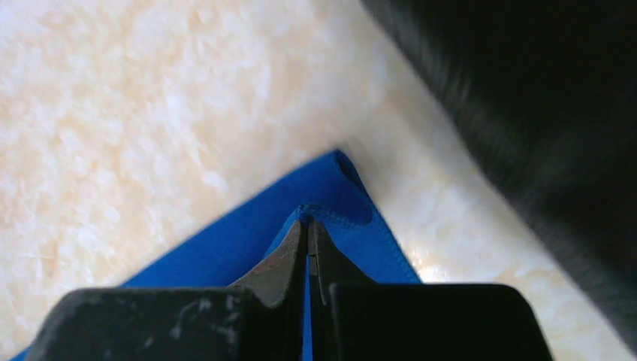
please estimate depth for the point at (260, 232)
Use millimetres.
249

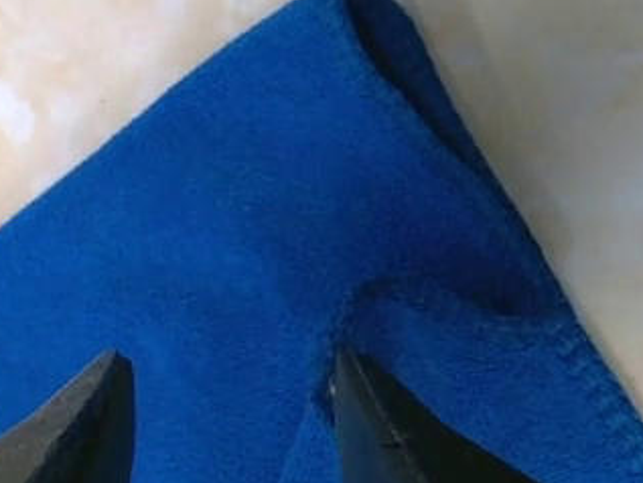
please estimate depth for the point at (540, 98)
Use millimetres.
164

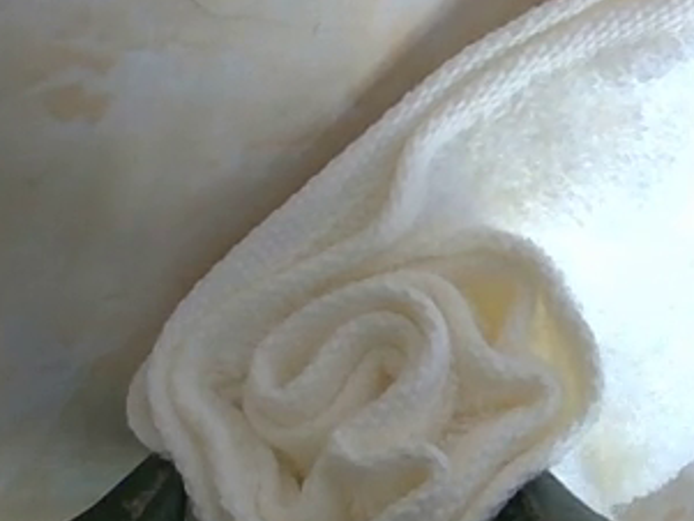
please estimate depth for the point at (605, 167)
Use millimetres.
150

